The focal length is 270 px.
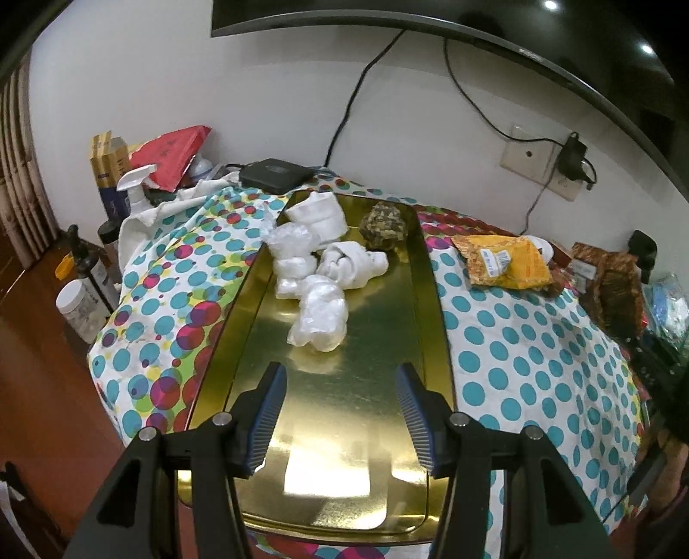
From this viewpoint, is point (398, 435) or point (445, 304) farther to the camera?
point (445, 304)

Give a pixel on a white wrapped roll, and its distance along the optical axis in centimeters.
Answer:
(317, 213), 26.8 centimeters

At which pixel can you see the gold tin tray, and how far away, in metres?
(379,430), 0.177 metres

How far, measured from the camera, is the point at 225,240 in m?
0.319

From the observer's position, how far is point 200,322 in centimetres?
22.9

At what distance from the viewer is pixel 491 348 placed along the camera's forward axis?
0.240 meters

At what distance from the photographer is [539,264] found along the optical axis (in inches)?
10.81

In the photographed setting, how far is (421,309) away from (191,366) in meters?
0.218

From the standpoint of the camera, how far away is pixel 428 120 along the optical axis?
34.8 cm

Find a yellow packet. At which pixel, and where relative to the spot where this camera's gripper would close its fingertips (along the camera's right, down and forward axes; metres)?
(504, 260), offset (0.205, -0.080, 0.151)

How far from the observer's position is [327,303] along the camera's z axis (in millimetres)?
211

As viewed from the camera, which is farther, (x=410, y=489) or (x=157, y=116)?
(x=157, y=116)

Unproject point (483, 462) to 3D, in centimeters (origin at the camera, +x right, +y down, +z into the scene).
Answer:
(3.9, 4.6, 5.4)

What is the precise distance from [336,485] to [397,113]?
1.620ft

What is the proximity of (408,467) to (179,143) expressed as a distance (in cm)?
64.6

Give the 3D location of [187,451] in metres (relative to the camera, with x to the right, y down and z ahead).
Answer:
(-0.049, 0.050, 0.064)

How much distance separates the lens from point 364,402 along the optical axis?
7.56 inches

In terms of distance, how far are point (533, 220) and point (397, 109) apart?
1.065 feet

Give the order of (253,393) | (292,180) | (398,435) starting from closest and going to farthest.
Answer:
(253,393) → (398,435) → (292,180)

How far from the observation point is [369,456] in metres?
0.163
